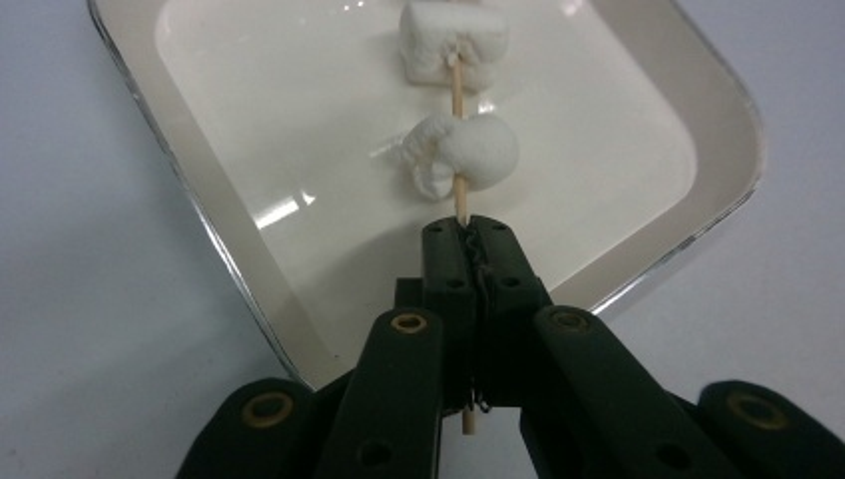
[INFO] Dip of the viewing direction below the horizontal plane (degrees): 73°
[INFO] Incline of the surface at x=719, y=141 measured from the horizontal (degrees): 59°
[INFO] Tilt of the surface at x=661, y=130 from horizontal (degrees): 4°
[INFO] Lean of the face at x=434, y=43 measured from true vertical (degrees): 27°
